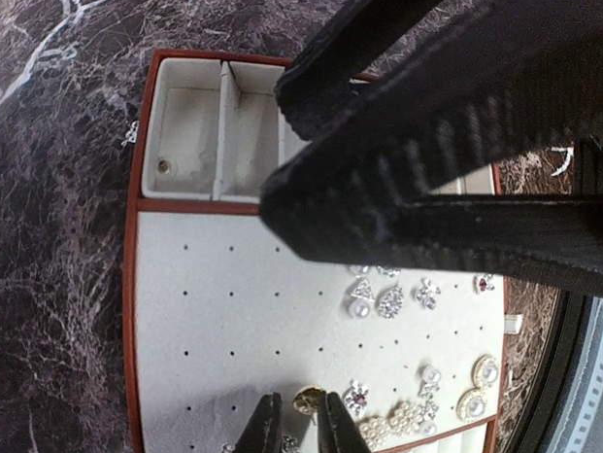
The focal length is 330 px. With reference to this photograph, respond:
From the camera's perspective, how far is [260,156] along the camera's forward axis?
13.0 centimetres

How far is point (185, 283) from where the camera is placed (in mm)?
97

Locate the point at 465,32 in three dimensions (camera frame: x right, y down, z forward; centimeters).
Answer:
(1.5, -1.8, 2.5)

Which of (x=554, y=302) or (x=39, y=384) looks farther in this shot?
(x=554, y=302)

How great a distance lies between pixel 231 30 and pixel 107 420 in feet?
0.590

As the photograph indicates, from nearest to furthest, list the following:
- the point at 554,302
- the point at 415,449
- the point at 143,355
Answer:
the point at 143,355 < the point at 415,449 < the point at 554,302

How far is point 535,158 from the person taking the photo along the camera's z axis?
18.7cm

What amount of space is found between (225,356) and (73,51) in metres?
0.151

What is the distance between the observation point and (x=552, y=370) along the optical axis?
6.53 inches

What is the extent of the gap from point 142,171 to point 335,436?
95 millimetres

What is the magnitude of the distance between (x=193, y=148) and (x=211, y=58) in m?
0.035

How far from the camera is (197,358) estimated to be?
94mm

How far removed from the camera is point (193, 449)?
3.49 inches

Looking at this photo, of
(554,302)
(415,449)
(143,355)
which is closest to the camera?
(143,355)

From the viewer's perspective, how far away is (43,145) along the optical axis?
10.8 cm

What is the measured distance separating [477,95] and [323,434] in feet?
0.252

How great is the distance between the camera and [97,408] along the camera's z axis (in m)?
0.099

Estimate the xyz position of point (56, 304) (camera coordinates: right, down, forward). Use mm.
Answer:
(-94, 30, 102)

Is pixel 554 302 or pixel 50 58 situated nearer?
pixel 50 58

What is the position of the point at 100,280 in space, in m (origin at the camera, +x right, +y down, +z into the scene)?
(-0.075, 0.020, 0.109)

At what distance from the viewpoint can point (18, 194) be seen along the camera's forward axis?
0.102 meters

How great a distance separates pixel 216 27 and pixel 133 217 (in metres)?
0.103
